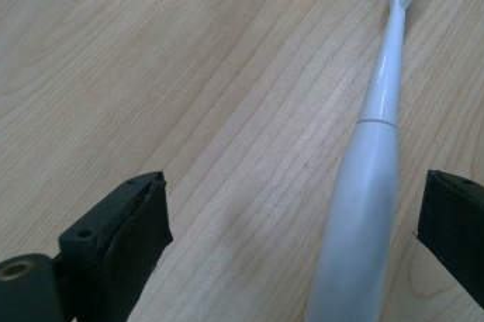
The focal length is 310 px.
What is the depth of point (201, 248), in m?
0.139
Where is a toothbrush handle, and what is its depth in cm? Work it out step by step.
Position in the image: (363, 211)
Edges: (327, 225), (389, 239)
Apparent size = sqrt((389 - 327)**2 + (239 - 225)**2) = 64 px
True size ~ 2.3 cm
Distance = focal length * true size / apparent size = 310 * 2.3 / 64 = 11.1 cm
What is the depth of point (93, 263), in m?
0.061
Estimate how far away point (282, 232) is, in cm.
13.5
